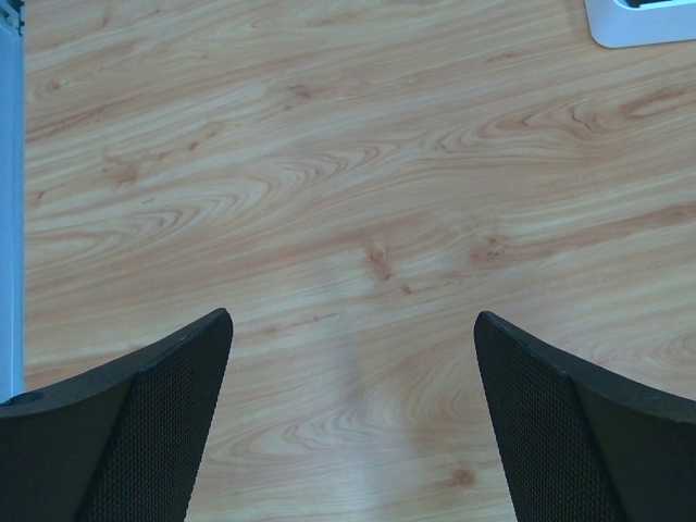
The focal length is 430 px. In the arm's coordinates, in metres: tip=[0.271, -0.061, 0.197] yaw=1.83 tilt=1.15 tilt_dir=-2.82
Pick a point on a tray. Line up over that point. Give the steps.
Tray: pixel (642, 27)
Where the gripper would land: (391, 358)
Error right in the image ≈ 0.211 m
Error up in the image ≈ 0.258 m
Image right, in the arm's axes = (cos(yaw), sin(yaw)) = (cos(1.83), sin(1.83)) = (-0.256, 0.967)
Image up, in the arm's axes = (-sin(yaw), cos(yaw)) = (-0.967, -0.256)
Move = error right · image right + error up · image up = 0.211 · (-0.256, 0.967) + 0.258 · (-0.967, -0.256) = (-0.304, 0.138) m
New position = tip + move = (0.271, -0.061) + (-0.304, 0.138) = (-0.033, 0.077) m
Distance to move = √((-0.304)² + 0.138²) = 0.334 m
Lined up before the move (within 0.02 m)? 0.334 ≥ 0.02, so no
